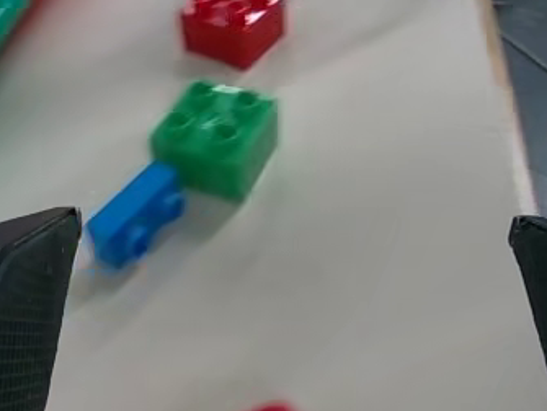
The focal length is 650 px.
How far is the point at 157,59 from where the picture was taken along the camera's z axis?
0.835ft

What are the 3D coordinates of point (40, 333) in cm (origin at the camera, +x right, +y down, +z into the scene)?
(-3.1, 1.7, 8.4)

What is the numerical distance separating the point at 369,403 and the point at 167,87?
0.471ft

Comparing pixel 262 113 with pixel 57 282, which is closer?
pixel 57 282

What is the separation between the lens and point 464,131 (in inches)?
8.44

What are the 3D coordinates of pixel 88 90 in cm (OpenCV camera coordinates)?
(-7.1, -4.4, 24.4)

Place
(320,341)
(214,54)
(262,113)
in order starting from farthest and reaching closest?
(214,54) > (262,113) > (320,341)

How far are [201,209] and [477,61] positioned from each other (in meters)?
0.119

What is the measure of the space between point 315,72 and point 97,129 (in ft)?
0.273

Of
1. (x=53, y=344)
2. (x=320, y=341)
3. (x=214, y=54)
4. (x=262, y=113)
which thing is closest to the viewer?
(x=53, y=344)

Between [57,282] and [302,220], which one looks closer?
[57,282]

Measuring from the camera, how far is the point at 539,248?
9.7 centimetres

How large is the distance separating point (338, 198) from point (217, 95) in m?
0.052

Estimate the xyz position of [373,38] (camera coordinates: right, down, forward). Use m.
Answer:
(0.039, -0.066, 0.254)

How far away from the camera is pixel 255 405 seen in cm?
15.4

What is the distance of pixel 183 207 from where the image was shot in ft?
0.660

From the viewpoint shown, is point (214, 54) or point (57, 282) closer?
point (57, 282)

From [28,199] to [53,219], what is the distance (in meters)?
0.125

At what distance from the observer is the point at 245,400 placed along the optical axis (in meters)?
0.155

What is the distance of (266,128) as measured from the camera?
206 mm

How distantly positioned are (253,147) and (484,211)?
0.071m

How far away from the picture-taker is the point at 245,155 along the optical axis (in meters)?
0.195

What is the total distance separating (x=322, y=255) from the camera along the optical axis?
0.185 meters
